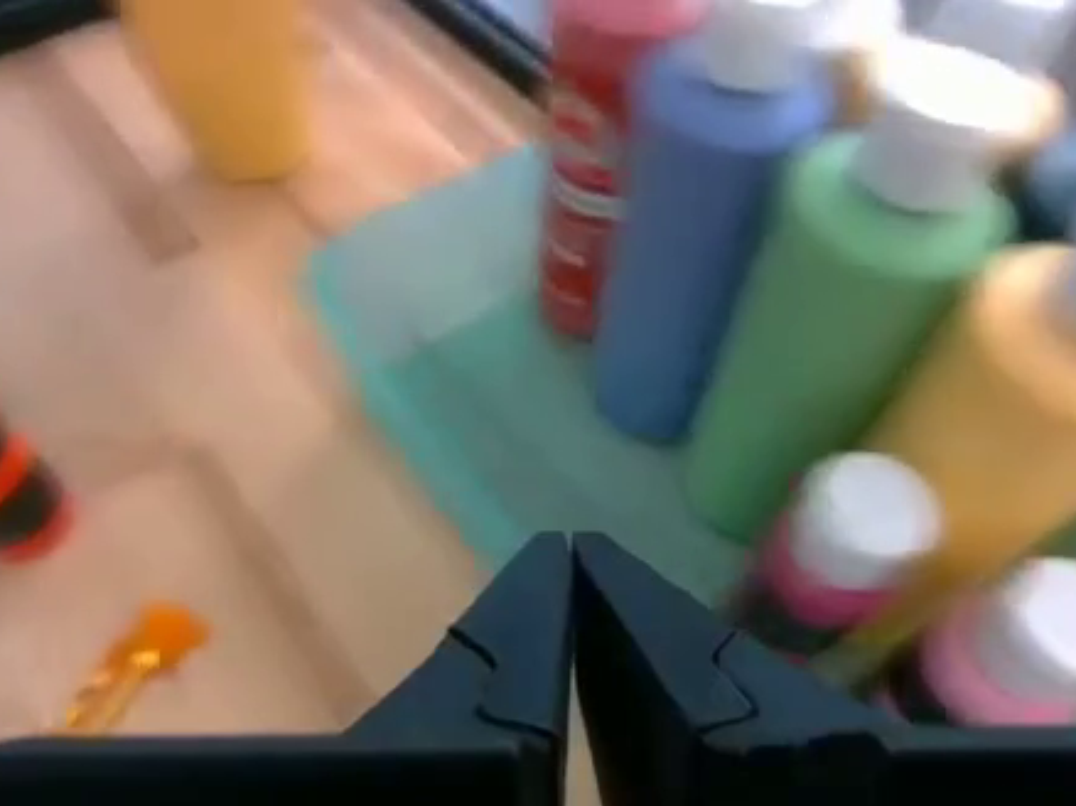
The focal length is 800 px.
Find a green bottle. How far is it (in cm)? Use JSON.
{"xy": [892, 222], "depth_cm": 16.7}
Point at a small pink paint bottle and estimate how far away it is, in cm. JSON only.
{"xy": [853, 532], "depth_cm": 17.4}
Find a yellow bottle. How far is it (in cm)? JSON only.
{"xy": [214, 45], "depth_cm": 31.3}
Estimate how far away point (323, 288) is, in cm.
25.8
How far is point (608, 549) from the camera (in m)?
0.098
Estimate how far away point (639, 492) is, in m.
0.288
